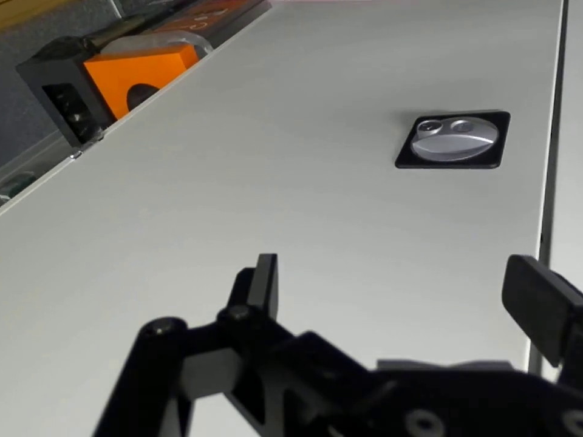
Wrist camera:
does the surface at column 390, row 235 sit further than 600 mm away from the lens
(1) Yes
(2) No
(2)
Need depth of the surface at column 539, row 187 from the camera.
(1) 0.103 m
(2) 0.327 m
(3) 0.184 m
(2)
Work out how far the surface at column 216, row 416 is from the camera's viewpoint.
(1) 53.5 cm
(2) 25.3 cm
(2)
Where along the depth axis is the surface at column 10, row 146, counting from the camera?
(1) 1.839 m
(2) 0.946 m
(1)
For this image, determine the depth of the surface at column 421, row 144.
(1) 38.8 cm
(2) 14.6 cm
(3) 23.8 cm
(1)
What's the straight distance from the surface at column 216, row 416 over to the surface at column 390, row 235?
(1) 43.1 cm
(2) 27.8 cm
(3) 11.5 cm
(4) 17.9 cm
(4)
